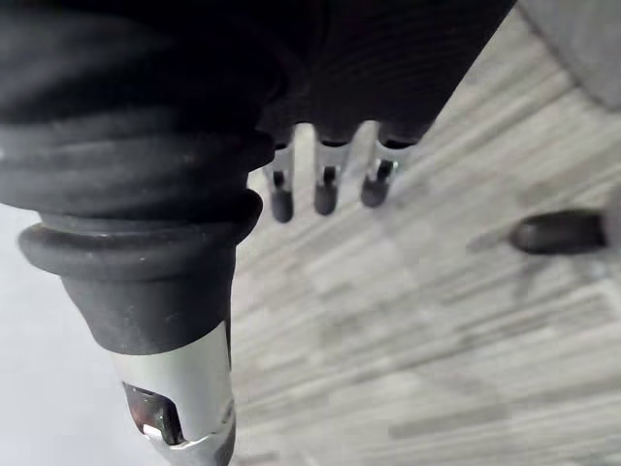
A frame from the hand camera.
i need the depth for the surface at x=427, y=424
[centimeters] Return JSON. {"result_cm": 58.1}
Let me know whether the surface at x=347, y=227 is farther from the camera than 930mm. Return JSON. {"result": false}
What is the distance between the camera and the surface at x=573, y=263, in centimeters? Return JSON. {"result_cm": 45.8}
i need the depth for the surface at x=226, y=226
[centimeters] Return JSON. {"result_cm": 6.1}
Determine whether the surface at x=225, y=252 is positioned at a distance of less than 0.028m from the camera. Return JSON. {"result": false}
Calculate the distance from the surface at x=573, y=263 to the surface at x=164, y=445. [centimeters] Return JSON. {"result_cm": 60.2}
